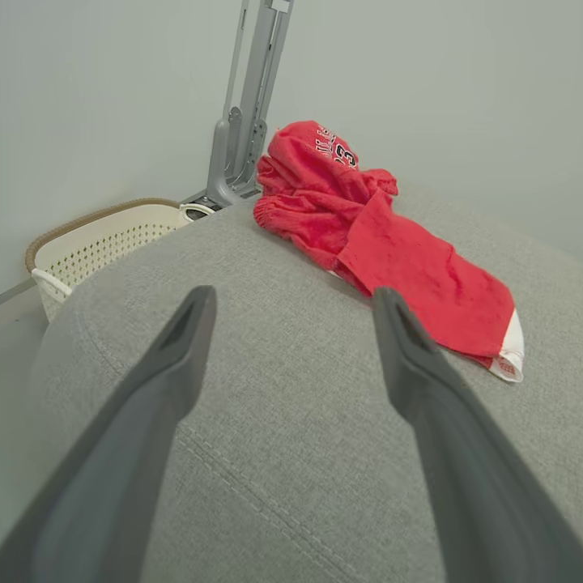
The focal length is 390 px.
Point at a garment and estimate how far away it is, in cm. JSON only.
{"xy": [401, 259], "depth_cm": 29.9}
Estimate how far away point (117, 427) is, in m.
0.066
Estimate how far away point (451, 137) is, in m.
0.785
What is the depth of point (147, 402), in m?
0.071
